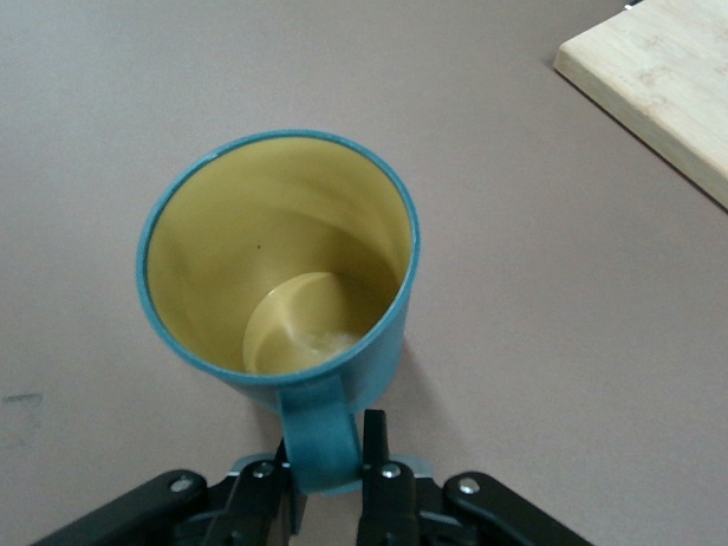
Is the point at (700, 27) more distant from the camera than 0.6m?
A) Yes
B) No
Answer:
B
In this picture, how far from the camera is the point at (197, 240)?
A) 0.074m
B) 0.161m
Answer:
B
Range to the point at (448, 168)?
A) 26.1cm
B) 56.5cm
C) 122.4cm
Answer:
A
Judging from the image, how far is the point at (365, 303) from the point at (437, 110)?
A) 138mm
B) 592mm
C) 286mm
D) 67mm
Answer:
A
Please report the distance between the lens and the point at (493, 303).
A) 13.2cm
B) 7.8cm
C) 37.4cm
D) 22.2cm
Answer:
D
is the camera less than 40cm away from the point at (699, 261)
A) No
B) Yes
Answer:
B
